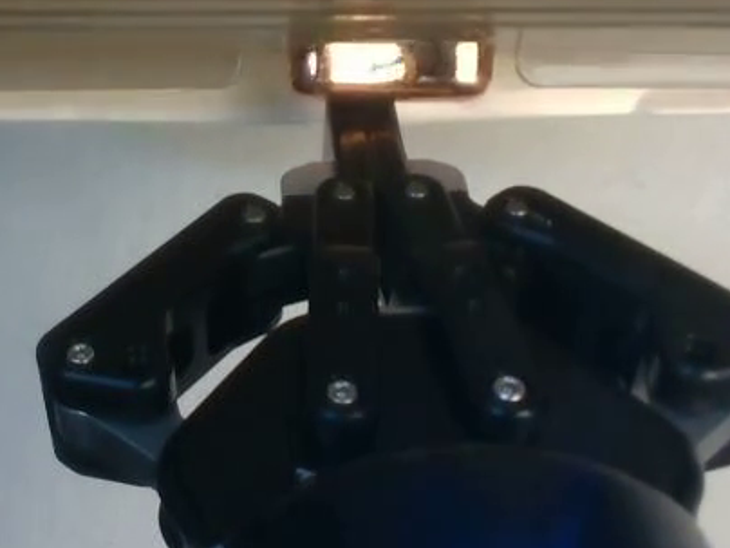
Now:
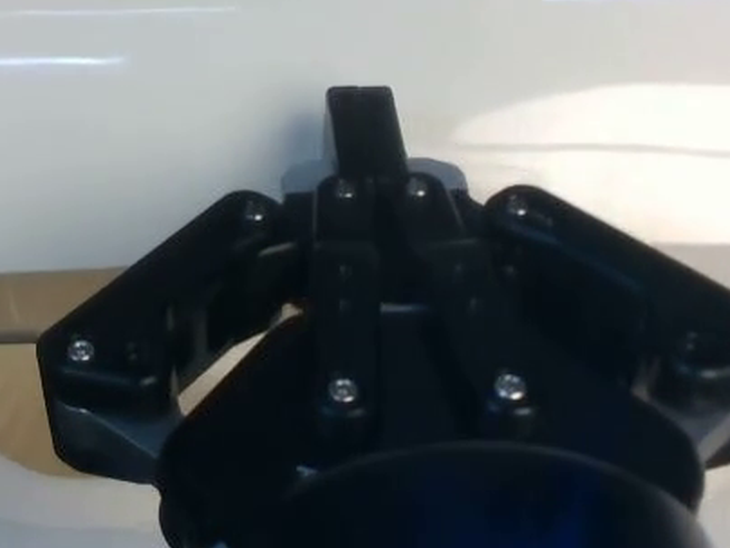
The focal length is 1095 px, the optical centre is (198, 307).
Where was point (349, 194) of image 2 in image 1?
moved
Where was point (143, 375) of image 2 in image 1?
moved
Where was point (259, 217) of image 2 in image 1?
moved
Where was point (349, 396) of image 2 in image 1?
moved
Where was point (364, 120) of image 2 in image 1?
moved
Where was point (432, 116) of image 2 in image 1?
out of view
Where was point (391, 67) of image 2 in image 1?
out of view
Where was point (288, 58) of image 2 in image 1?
out of view
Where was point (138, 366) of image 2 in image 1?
moved
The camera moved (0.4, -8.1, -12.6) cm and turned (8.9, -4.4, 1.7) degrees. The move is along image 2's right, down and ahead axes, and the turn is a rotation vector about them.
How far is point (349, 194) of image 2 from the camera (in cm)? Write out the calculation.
In image 1: it moved, so can't triangulate
Depth by eye: about 18.0 cm
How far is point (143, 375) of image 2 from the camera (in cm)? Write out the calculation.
In image 1: it moved, so can't triangulate
Depth by eye: about 15.5 cm
